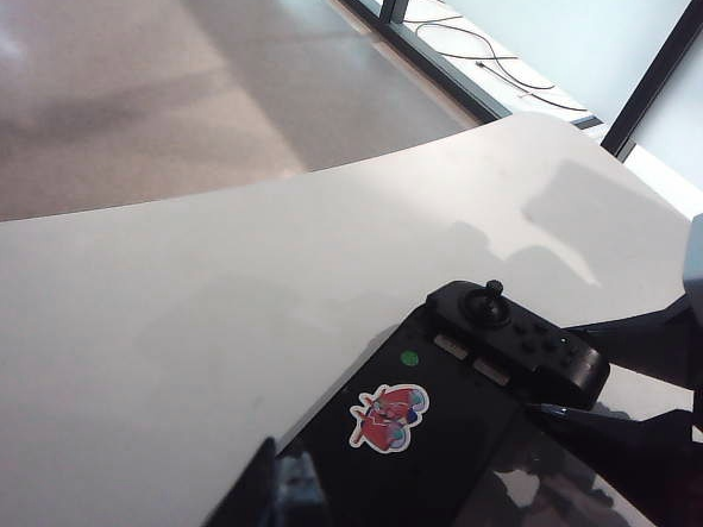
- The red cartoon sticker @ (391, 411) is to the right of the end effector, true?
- yes
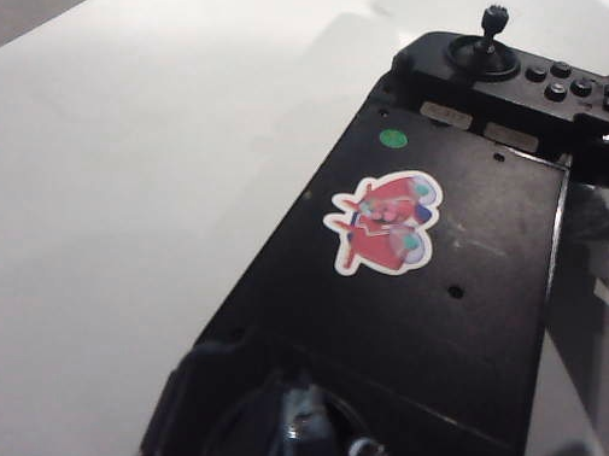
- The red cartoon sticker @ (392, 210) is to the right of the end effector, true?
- yes
